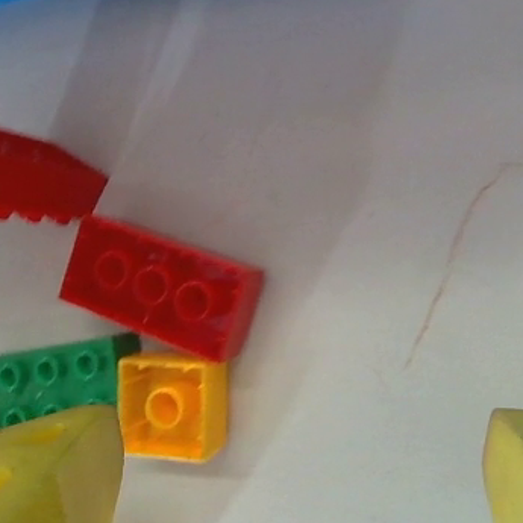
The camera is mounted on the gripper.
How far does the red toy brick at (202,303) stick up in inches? 0.8 inches.
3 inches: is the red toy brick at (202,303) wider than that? No.
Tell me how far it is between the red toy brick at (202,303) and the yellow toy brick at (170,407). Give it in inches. 1.4 inches.
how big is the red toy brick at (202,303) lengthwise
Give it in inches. 2.6 inches.
